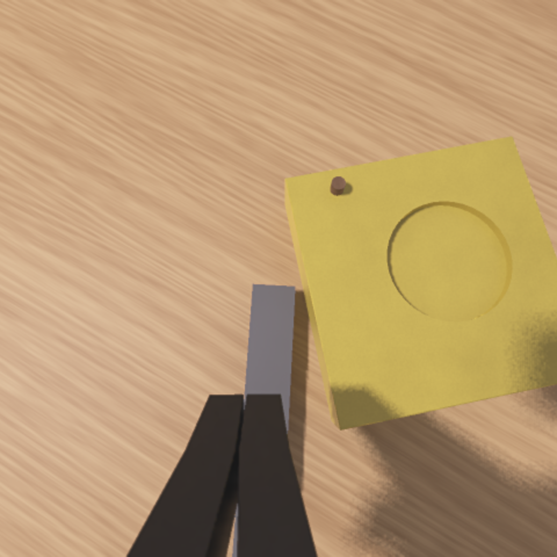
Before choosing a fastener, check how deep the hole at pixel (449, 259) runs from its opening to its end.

0.5 centimetres

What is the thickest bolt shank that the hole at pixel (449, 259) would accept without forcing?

5.3 centimetres

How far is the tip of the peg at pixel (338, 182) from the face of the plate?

0.6 centimetres

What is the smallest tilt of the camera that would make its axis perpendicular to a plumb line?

77 deg

